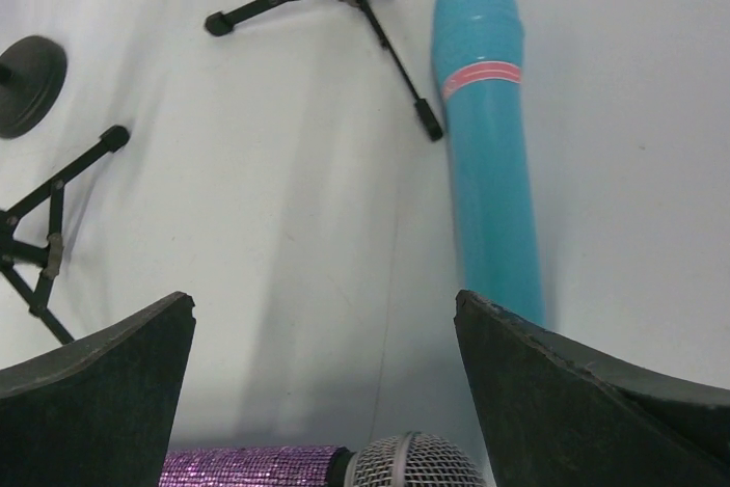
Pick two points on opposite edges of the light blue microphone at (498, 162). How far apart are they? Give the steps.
Physical size ≈ 3.2 cm
Opposite edges: (451, 166), (525, 160)
Apparent size = sqrt((525 - 451)^2 + (166 - 160)^2) = 74 px
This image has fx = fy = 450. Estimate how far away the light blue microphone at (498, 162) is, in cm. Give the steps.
Depth = focal length * physical size / apparent size = 450 * 3.2 / 74 = 19.5 cm
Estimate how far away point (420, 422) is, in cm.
21.0
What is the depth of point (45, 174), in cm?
39.0
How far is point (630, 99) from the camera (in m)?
0.213
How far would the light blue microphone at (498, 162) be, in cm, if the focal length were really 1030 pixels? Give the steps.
Depth = focal length * physical size / apparent size = 1030 * 3.2 / 74 = 44.5 cm
